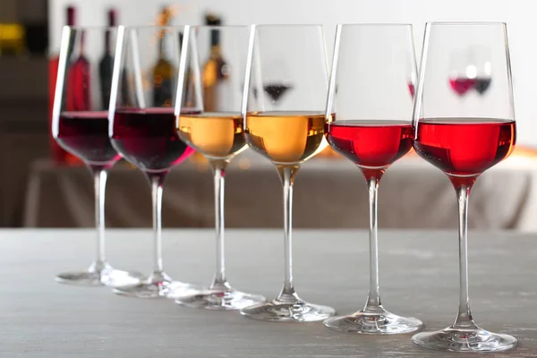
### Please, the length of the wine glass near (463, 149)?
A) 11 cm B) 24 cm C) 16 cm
B

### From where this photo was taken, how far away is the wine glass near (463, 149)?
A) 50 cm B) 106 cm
B

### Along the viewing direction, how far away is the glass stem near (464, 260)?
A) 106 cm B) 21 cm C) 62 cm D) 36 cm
A

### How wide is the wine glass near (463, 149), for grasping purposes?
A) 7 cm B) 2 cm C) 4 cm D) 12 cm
A

